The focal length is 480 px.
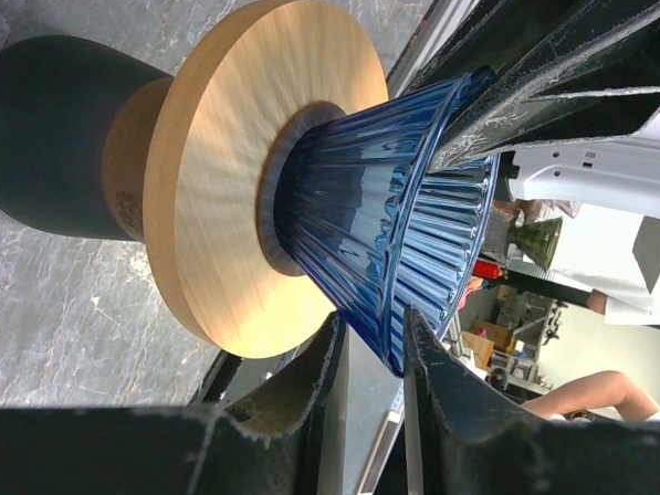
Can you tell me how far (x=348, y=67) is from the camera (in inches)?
6.47

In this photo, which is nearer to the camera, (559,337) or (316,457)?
(316,457)

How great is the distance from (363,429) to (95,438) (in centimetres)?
73.6

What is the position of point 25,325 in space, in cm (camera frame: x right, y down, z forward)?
(-14.8, 3.8, 24.8)

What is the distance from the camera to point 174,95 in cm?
12.0

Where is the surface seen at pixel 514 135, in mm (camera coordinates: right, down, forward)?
(62, -38, 155)

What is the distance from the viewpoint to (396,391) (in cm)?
81.6

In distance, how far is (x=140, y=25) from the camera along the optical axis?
0.846ft

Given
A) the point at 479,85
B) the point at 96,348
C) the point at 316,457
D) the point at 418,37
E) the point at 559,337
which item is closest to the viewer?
the point at 316,457

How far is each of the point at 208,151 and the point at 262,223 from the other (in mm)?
31

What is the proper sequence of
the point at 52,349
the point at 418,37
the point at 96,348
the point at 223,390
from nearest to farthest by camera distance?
the point at 52,349 < the point at 96,348 < the point at 223,390 < the point at 418,37

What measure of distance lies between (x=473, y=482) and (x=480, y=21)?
0.133 metres

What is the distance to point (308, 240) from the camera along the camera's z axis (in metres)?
0.141

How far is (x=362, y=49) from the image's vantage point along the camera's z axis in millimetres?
169

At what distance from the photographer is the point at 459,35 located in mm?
143

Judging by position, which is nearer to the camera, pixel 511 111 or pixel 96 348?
pixel 511 111

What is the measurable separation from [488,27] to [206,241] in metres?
0.103

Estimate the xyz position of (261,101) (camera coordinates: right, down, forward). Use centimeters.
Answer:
(-1.8, -4.0, 13.3)

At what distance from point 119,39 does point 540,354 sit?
18.248 feet

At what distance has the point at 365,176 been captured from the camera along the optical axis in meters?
0.124

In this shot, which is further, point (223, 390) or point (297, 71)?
point (223, 390)

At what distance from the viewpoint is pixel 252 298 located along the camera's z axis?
0.153 meters

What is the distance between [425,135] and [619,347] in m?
5.371
